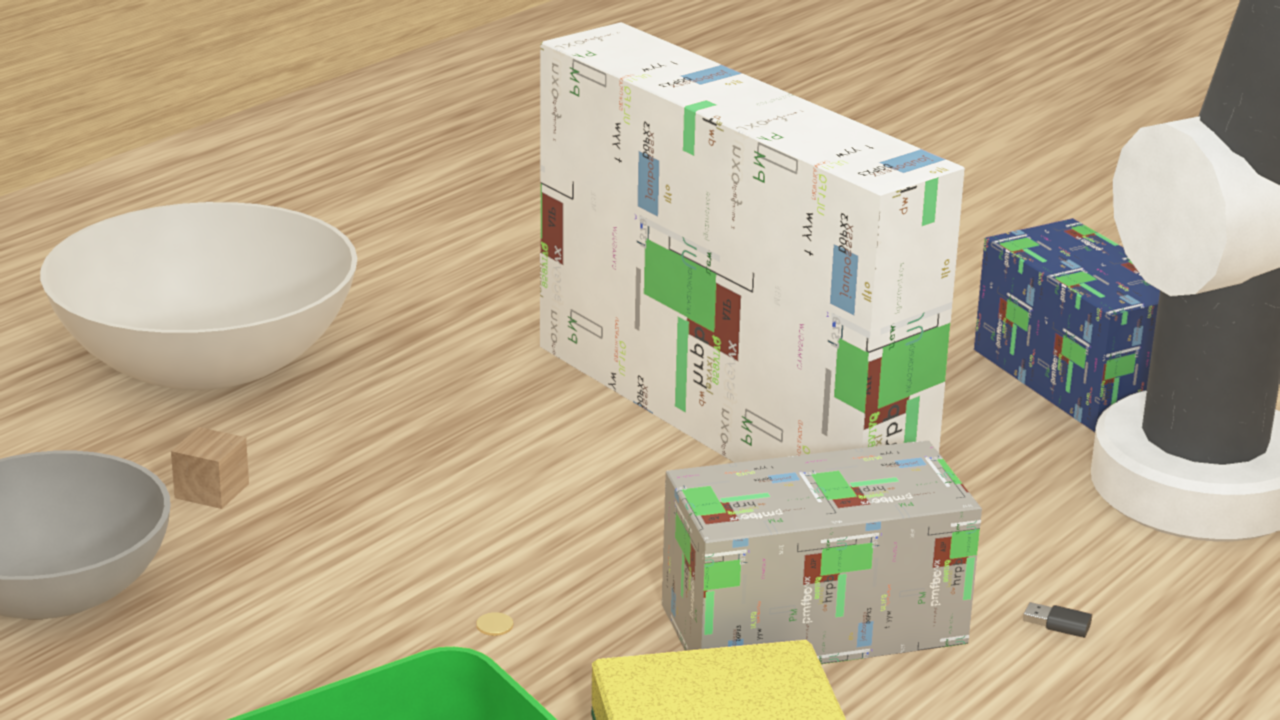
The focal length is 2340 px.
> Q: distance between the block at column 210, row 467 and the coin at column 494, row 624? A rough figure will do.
0.2 meters.
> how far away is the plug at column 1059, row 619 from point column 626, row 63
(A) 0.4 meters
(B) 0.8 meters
(A)
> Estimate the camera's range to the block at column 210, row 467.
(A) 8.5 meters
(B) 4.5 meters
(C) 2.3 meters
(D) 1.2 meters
(D)
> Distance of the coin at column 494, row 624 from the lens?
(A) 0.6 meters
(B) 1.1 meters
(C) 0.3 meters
(B)
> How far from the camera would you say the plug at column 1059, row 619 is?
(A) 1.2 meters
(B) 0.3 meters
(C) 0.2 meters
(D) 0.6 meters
(A)
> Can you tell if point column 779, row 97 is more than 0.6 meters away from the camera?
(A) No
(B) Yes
(B)
